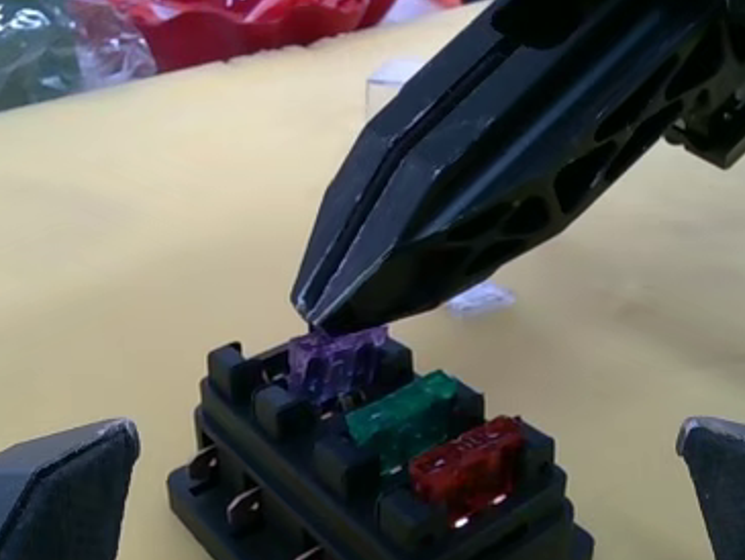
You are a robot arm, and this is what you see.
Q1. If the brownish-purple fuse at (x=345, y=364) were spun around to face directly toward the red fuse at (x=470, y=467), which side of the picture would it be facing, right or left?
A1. Right.

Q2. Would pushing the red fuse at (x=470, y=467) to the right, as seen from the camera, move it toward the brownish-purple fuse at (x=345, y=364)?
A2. No.

